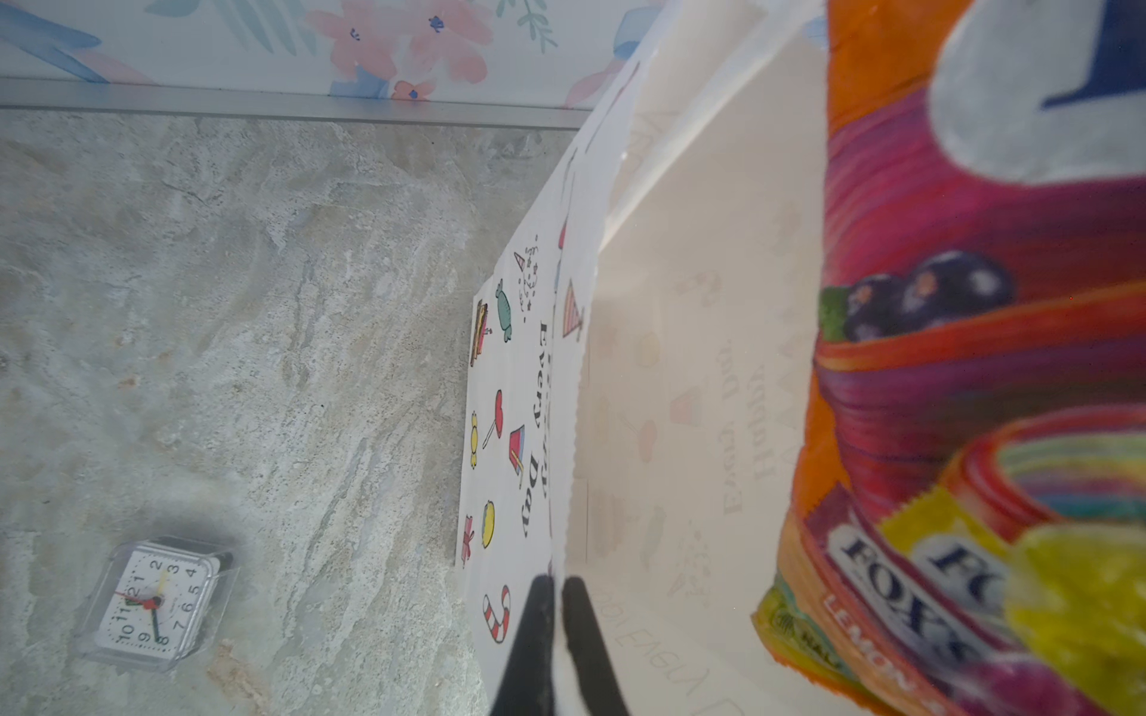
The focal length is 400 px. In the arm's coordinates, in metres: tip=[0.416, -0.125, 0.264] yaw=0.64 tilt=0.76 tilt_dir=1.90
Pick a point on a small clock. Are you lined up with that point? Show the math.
Small clock: at (157, 602)
Where the gripper would land if lowered straight down: (514, 553)
Offset right in the picture ≈ -0.187 m
Offset up in the picture ≈ -0.042 m
Picture right, in the arm's axes = (cos(yaw), sin(yaw)) = (cos(0.64), sin(0.64)) = (0.802, 0.597)
Picture up, in the arm's axes = (-sin(yaw), cos(yaw)) = (-0.597, 0.802)
Move = offset right · picture right + offset up · picture up = -0.187 · (0.802, 0.597) + (-0.042) · (-0.597, 0.802) = (-0.125, -0.145) m
New position = tip + move = (0.416, -0.125) + (-0.125, -0.145) = (0.291, -0.270) m
Length of the move = √((-0.125)² + (-0.145)²) = 0.191 m
Lined up (within 0.02 m)? 0.191 ≥ 0.02, so no
